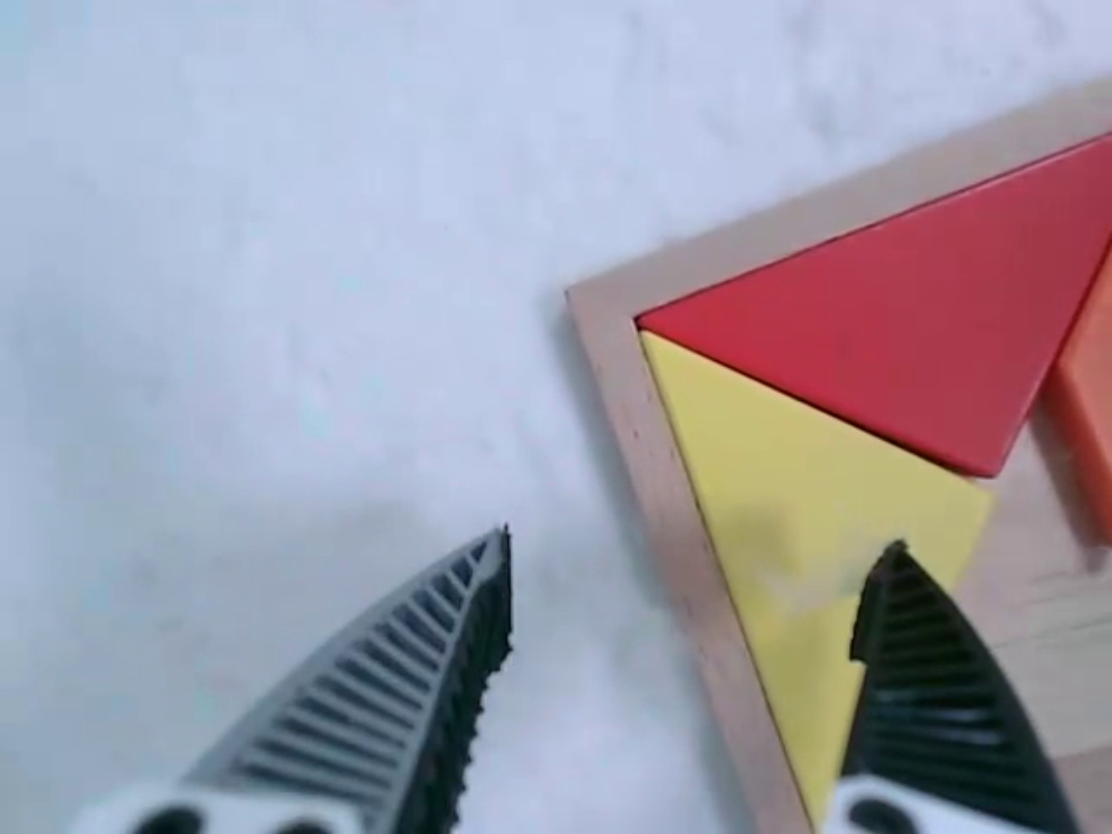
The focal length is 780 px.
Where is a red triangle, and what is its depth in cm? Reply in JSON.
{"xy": [920, 315], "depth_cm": 13.5}
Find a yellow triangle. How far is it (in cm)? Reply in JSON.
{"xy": [801, 504], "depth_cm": 13.7}
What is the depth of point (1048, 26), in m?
0.14
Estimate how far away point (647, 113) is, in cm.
15.0
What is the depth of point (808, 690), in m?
0.14
